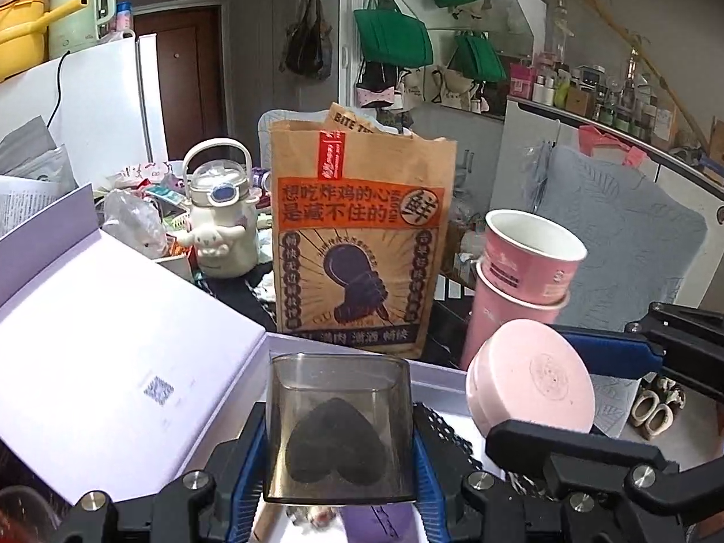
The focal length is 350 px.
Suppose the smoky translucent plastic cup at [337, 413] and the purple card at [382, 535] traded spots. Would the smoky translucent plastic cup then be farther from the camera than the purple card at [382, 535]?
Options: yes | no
yes
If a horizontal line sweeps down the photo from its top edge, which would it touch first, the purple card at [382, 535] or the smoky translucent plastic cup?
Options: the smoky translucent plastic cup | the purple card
the smoky translucent plastic cup
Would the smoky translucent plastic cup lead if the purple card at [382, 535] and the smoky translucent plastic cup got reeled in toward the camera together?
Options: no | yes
yes
